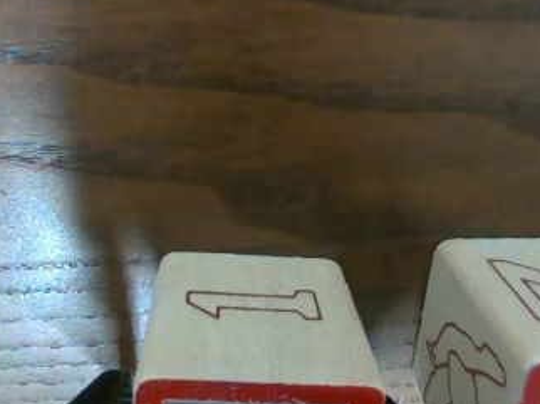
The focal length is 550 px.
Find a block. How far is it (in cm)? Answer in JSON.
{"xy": [260, 389], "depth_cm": 6.6}
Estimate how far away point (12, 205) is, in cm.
8.5
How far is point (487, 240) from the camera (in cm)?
8.8
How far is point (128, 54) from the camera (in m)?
0.08
